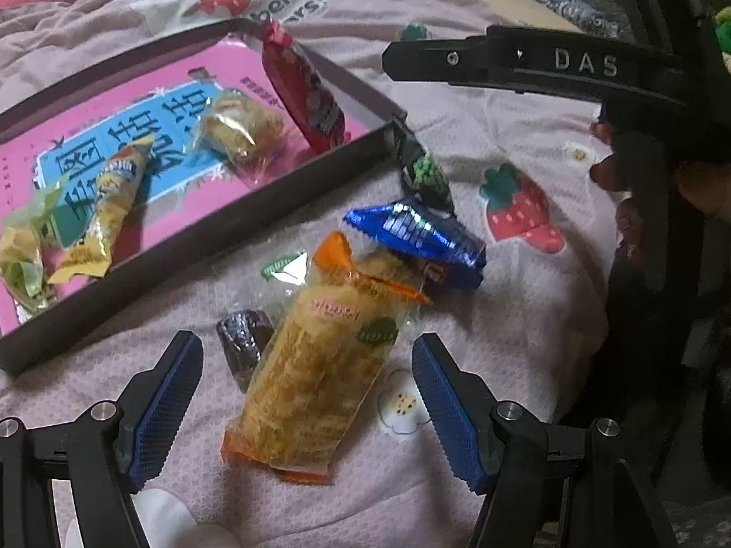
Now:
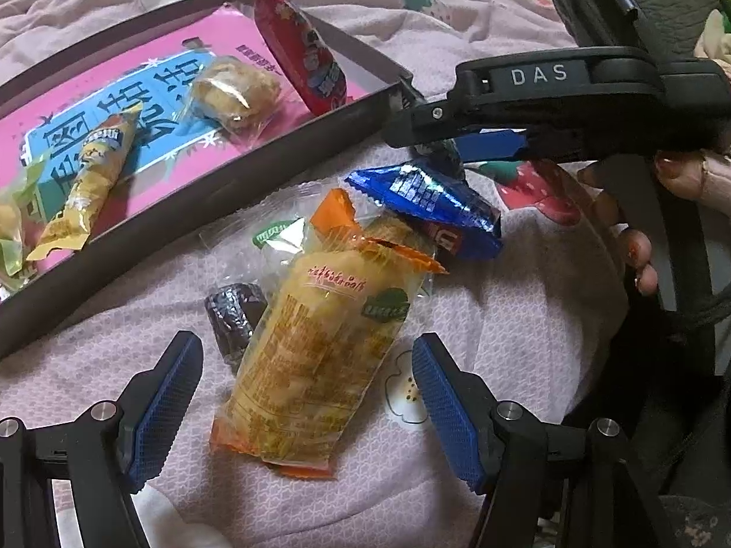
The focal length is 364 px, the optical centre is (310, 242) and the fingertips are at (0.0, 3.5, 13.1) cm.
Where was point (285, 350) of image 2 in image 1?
[291, 369]
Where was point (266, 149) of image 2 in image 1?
[271, 186]
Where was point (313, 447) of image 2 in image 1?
[314, 454]
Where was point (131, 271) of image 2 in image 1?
[146, 296]
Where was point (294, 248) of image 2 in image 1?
[297, 281]
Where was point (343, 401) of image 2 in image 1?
[340, 414]
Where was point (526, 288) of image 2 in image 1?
[507, 313]
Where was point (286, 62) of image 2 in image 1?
[289, 101]
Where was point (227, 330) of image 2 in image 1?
[237, 351]
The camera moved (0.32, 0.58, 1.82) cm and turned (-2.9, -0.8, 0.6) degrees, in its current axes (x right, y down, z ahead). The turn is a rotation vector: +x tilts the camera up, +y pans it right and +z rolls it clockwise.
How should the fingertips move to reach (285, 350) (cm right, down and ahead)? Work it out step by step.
Same point in image 1: (291, 369)
Lens distortion: small
Corrected for the turn = (291, 369) rotated by (2.9, 0.8, -0.6) degrees = (298, 349)
Shift in x = 298 - 285 = 13 px
Pixels from centre = 298 - 310 = -12 px
Depth = (focal length · move right - pixels from centre · move ahead) / shift = (364 · 0.32 - (-12) · 1.82) / 13 = (116.48 - (-21.84)) / 13 = 138.32 / 13 = 10.6 cm
Right of the camera = (x - centre x) · depth / focal length = (285 - 310) · 10.6 / 364 = -0.7 cm
Down from the camera = (y - centre y) · depth / focal length = (350 - 242) · 10.6 / 364 = 3.1 cm
From the fingertips = (right, down, depth) - fingertips = (-0.7, 3.1, 10.6) - (0.0, 3.5, 13.1) = (-0.7, -0.4, -2.5) cm
Would the fingertips close on that exact spot? yes
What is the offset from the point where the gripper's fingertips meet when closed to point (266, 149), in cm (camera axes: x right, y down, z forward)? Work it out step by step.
Same point in image 1: (271, 186)
Lens distortion: too large to triangulate
Estimated depth ≈ 17.1 cm
Right of the camera = (x - centre x) · depth / focal length = (266 - 310) · 17.1 / 364 = -2.1 cm
Down from the camera = (y - centre y) · depth / focal length = (149 - 242) · 17.1 / 364 = -4.4 cm
From the fingertips = (right, down, depth) - fingertips = (-2.1, -4.4, 17.1) - (0.0, 3.5, 13.1) = (-2.1, -7.9, 4.0) cm
Would the fingertips close on that exact spot? no
